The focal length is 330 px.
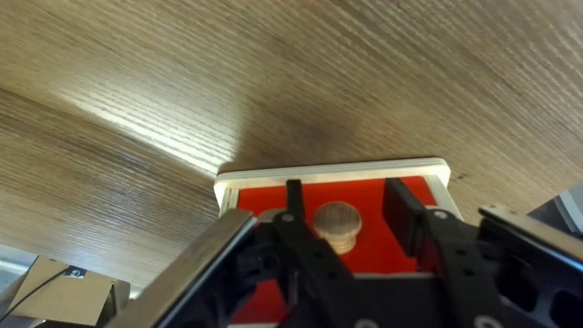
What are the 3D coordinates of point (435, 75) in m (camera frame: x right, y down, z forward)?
(0.076, -0.047, 0.177)

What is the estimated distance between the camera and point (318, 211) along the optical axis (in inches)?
7.36

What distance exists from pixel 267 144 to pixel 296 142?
1.8 centimetres

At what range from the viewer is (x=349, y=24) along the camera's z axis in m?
0.161

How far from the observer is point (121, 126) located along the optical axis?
199 mm

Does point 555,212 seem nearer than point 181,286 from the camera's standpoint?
No

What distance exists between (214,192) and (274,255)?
12.4 centimetres

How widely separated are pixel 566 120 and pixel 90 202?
30.8 cm

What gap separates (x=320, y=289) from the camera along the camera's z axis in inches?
3.20

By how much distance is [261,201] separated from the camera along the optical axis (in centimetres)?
20.2

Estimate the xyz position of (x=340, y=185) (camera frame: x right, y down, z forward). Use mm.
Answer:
(30, 13, 206)

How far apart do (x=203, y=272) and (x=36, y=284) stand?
1.497 metres

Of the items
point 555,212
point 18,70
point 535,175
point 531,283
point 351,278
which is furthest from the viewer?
point 555,212

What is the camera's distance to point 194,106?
191mm

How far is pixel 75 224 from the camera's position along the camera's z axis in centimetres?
25.1

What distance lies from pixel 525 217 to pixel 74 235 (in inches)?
11.42

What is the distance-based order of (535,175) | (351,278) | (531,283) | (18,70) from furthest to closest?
1. (535,175)
2. (18,70)
3. (531,283)
4. (351,278)

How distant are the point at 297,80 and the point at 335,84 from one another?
0.021 meters

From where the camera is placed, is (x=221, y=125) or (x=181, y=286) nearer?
(x=181, y=286)

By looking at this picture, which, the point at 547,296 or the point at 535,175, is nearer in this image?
the point at 547,296

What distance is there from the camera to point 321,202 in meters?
0.198

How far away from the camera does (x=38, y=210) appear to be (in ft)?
0.794

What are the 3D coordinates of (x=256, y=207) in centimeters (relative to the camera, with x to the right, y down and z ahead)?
(-2.1, 2.5, 19.8)
